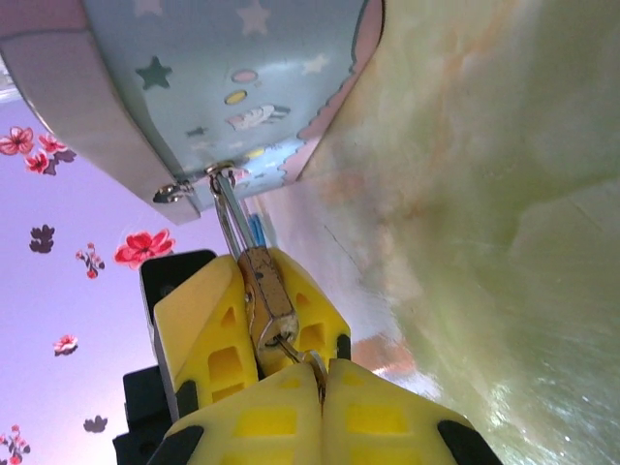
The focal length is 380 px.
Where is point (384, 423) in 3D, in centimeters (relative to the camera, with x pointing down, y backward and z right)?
(3.7, -7.3, 1.4)

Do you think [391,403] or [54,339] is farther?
[54,339]

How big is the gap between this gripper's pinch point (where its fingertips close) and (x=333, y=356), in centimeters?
4.0

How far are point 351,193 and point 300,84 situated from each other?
0.053 meters

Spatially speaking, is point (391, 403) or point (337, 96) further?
point (337, 96)

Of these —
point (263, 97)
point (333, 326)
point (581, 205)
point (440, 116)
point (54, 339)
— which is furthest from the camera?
point (54, 339)

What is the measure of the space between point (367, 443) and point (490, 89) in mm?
61

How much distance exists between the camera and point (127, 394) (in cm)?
15.7

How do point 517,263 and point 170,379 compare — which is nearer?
point 517,263

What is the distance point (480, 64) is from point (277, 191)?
25.3 cm

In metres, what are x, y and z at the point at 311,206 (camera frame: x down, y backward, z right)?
(-0.015, -0.216, -0.001)

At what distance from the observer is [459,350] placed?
0.103 m

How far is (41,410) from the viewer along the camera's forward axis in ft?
2.301

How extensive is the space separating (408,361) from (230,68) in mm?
120

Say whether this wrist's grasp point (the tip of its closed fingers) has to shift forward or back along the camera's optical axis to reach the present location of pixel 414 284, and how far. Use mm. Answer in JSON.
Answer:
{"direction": "forward", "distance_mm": 25}

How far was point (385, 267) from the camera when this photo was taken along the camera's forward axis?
136 mm

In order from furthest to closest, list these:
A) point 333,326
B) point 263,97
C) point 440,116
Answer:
1. point 333,326
2. point 263,97
3. point 440,116

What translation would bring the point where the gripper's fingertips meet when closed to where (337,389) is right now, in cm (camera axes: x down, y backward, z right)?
(-0.5, 1.8, 0.3)

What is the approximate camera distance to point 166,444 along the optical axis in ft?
0.194

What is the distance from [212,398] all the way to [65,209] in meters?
0.783

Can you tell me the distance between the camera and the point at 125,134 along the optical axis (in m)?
0.088

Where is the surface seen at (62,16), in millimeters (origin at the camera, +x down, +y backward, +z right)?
(-35, -61, -41)

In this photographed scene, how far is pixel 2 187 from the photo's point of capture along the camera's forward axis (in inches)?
28.51

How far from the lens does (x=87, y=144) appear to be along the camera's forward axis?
8.5 centimetres

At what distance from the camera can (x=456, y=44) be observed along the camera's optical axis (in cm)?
6.6

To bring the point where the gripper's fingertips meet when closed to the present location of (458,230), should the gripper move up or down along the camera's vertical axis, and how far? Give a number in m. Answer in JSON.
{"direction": "up", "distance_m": 0.037}
